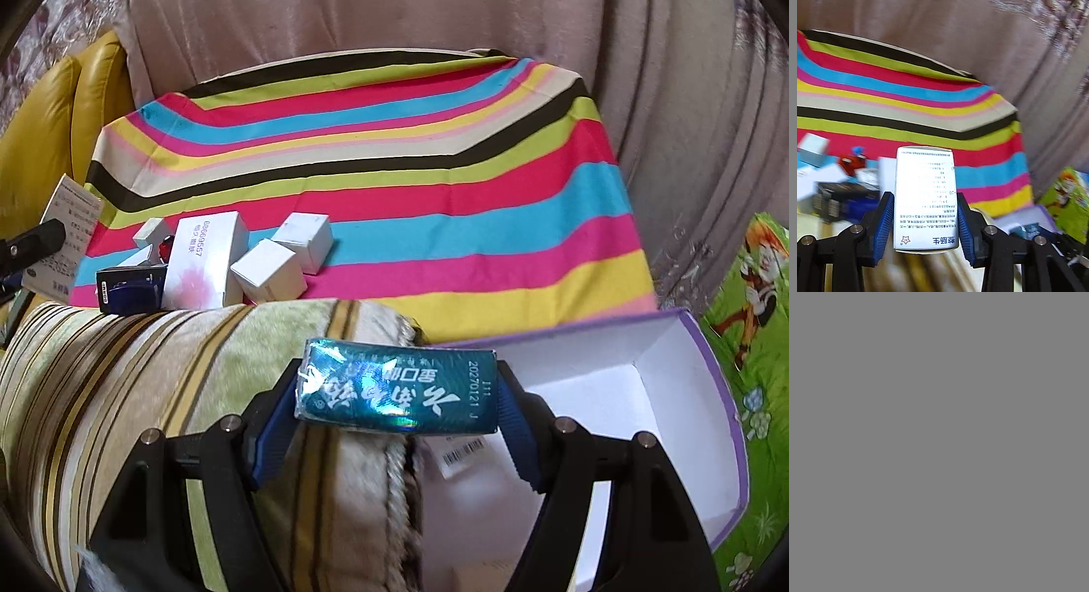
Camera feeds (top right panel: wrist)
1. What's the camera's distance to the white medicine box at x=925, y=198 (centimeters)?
9.9 centimeters.
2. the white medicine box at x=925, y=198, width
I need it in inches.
1.5 inches.
